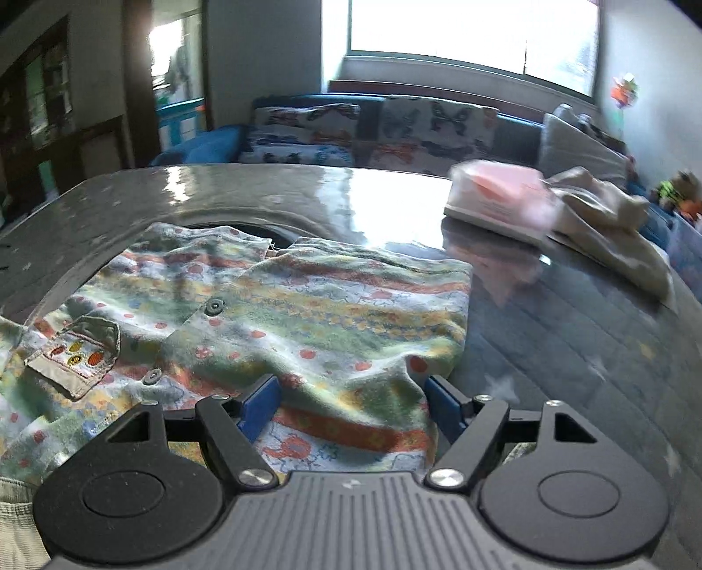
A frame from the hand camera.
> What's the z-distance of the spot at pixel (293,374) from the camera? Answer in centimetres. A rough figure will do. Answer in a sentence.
The estimated depth of the spot at pixel (293,374) from the camera is 15 cm.
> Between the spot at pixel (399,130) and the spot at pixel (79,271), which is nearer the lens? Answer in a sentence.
Out of the spot at pixel (79,271) and the spot at pixel (399,130), closest to the camera is the spot at pixel (79,271).
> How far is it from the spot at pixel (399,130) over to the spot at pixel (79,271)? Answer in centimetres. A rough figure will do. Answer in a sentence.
The estimated distance from the spot at pixel (79,271) to the spot at pixel (399,130) is 161 cm.
